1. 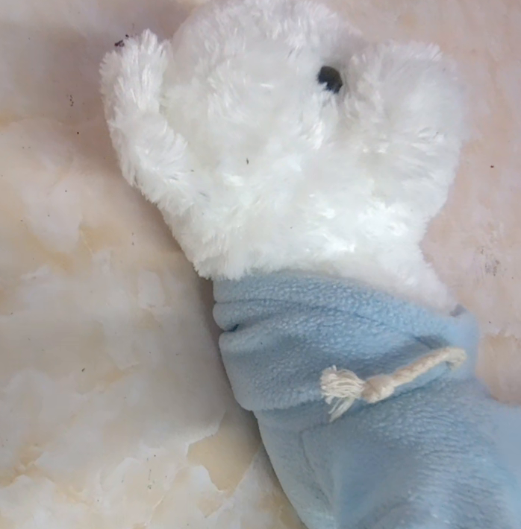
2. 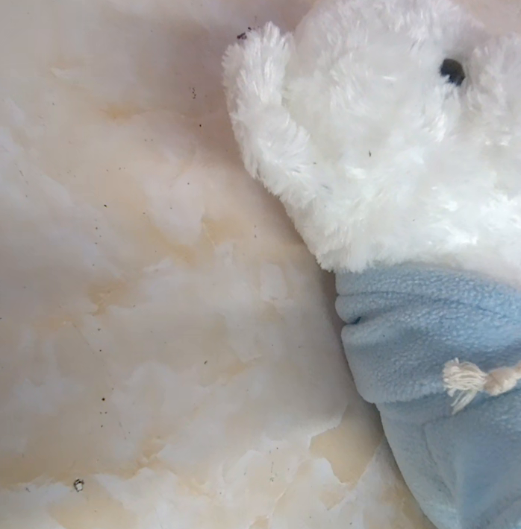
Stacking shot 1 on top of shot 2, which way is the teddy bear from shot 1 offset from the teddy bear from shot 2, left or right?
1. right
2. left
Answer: 2
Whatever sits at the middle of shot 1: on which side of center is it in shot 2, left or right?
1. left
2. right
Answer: 2
